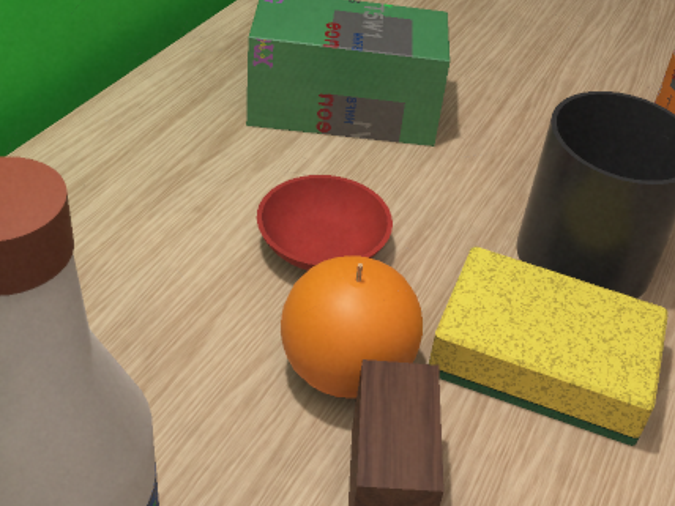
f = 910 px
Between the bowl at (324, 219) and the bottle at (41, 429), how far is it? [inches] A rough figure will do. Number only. 13
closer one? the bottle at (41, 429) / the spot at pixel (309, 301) bottle at (41, 429)
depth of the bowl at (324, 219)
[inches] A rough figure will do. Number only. 22
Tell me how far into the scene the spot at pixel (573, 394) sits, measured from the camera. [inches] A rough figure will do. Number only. 18
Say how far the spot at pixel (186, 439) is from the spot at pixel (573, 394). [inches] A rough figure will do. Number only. 7
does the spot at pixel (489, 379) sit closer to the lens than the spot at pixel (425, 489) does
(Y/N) N
